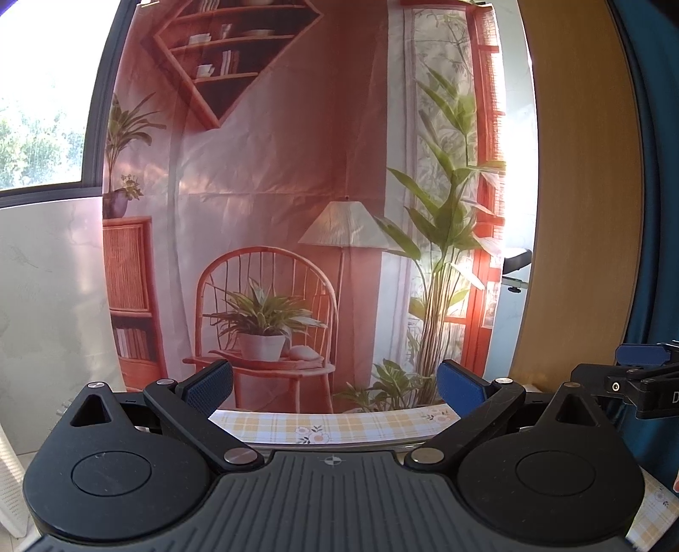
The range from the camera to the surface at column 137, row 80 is 0.677 metres.
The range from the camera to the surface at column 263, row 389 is 0.917 metres.
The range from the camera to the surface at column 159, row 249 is 0.799 metres.
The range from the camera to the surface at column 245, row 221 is 0.800 metres.
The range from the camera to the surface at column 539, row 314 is 0.714 metres.
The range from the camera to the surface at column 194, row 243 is 0.804 metres.
